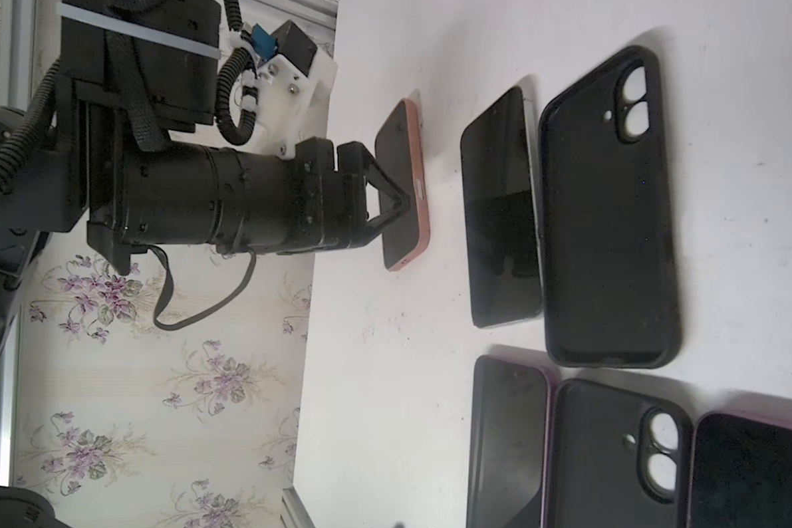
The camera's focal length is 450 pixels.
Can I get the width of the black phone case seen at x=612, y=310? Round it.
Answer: about 8 cm
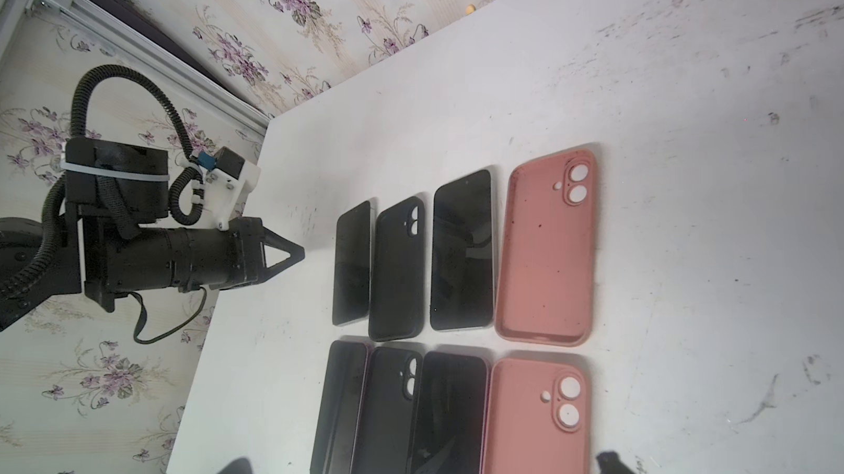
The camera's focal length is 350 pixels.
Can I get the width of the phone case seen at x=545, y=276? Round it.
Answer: about 7 cm
